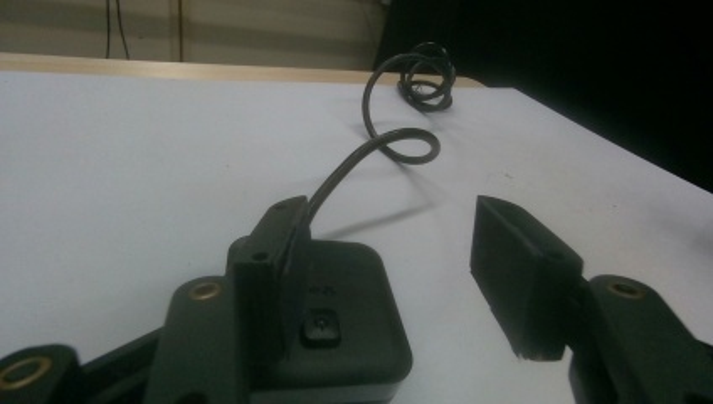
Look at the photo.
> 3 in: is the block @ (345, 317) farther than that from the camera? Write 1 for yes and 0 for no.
1
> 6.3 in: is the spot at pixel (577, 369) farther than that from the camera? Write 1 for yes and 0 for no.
0
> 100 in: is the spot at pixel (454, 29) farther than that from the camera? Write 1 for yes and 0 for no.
0
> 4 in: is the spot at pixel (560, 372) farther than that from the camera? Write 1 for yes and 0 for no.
1
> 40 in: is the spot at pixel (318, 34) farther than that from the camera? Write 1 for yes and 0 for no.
1
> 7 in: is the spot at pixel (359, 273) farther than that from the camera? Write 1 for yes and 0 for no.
0
